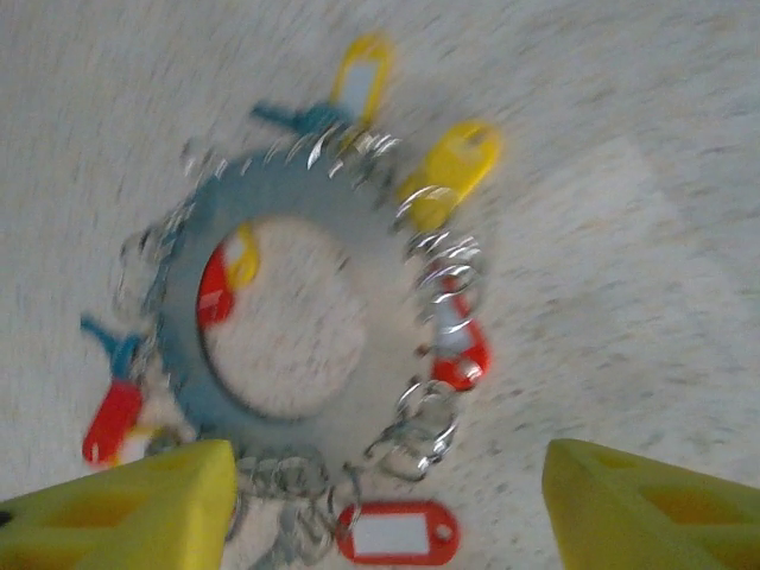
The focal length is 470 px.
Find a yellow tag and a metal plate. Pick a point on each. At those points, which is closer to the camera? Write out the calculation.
Yellow tag: at (466, 153), depth ≈ 17.2 cm
Metal plate: at (252, 190), depth ≈ 20.6 cm
Comparison: 17.2 < 20.6
Closer: yellow tag
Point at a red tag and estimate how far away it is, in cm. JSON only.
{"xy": [392, 533], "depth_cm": 17.7}
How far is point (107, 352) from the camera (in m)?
0.236
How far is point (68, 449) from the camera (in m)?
0.244
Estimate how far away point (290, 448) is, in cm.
19.5
